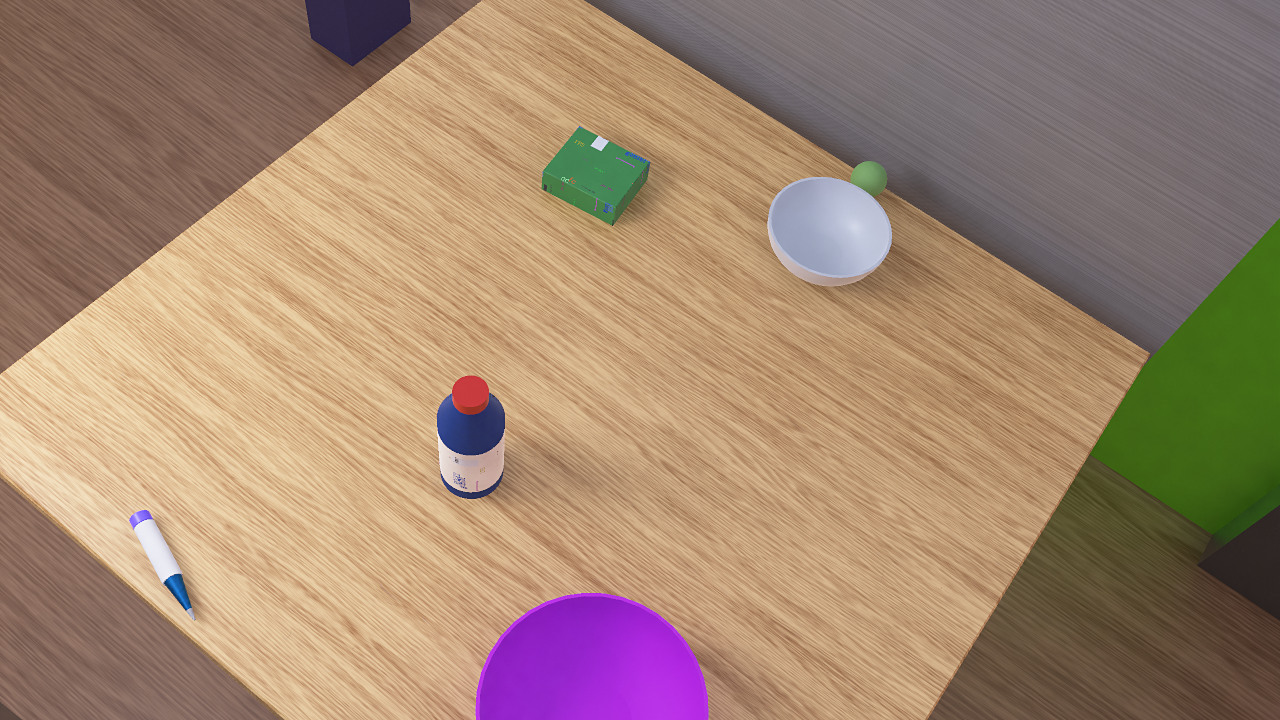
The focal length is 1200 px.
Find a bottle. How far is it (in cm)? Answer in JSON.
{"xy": [471, 439], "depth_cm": 100.8}
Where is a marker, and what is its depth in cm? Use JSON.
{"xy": [161, 557], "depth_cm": 102.2}
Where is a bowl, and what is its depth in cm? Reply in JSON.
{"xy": [828, 231], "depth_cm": 130.2}
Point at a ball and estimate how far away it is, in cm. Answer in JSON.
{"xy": [869, 177], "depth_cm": 130.7}
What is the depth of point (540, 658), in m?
1.015
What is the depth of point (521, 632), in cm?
99.5
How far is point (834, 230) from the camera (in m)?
1.303
